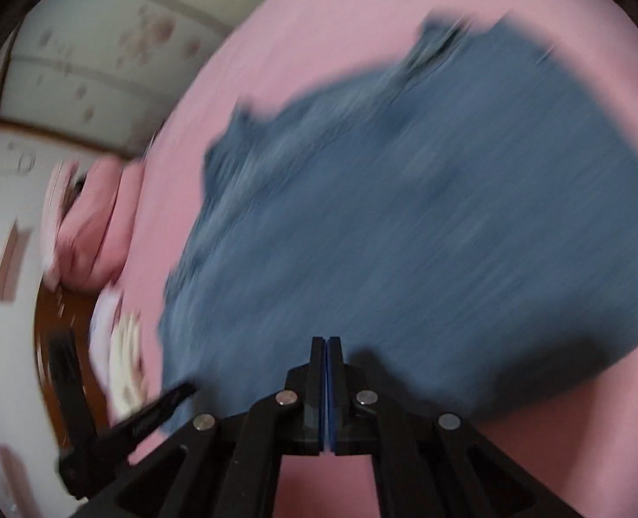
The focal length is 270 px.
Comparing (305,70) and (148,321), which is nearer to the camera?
(305,70)

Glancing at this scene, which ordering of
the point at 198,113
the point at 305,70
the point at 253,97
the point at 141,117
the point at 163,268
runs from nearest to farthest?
the point at 305,70 → the point at 253,97 → the point at 163,268 → the point at 198,113 → the point at 141,117

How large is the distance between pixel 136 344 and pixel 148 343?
5.3cm

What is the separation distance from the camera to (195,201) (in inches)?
17.10

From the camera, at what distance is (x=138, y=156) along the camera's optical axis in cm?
186.1

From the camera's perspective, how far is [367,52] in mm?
226

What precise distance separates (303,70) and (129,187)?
3.983ft

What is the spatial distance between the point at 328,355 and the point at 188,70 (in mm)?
2156

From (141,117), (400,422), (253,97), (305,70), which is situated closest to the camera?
(400,422)

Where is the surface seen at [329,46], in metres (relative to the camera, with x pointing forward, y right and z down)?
(0.278, 0.012, -0.292)

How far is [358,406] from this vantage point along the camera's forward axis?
73 mm

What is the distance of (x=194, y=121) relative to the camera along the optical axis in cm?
64.4

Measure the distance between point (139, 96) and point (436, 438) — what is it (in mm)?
2345

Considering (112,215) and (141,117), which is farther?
(141,117)

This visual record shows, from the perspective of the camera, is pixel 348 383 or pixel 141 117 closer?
pixel 348 383

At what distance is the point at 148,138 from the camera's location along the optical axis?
1764 millimetres

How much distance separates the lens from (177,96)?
1557mm

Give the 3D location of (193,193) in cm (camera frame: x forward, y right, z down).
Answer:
(45.6, -23.8, -12.8)

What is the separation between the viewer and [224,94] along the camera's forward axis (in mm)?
521

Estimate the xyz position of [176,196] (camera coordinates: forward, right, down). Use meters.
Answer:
(0.542, -0.329, -0.148)

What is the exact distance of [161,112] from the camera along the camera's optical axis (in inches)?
63.69

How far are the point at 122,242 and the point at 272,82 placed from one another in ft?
3.368

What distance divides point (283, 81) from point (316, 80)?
90 mm
